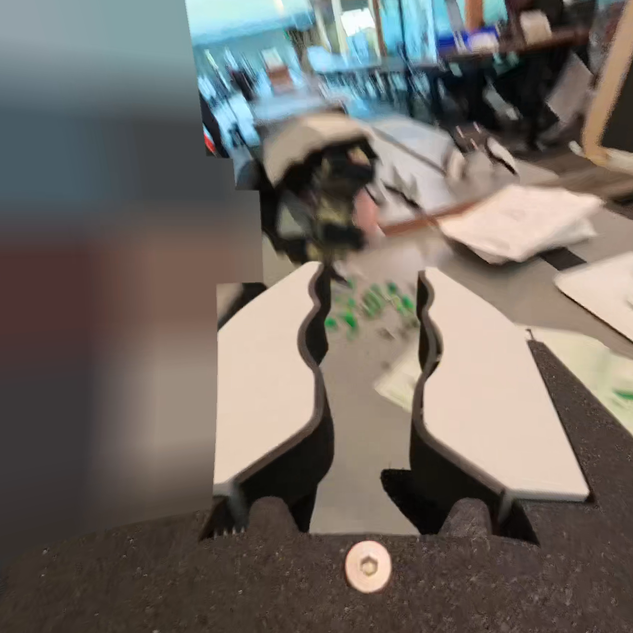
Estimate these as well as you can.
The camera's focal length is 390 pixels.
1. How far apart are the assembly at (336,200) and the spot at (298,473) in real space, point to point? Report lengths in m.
0.139 m
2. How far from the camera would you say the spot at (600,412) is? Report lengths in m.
0.069 m
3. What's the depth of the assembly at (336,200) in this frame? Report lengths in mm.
183 mm
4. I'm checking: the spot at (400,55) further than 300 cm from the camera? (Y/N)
Y
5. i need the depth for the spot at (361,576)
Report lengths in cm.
5.3 cm
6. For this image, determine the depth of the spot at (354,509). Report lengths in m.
0.334 m
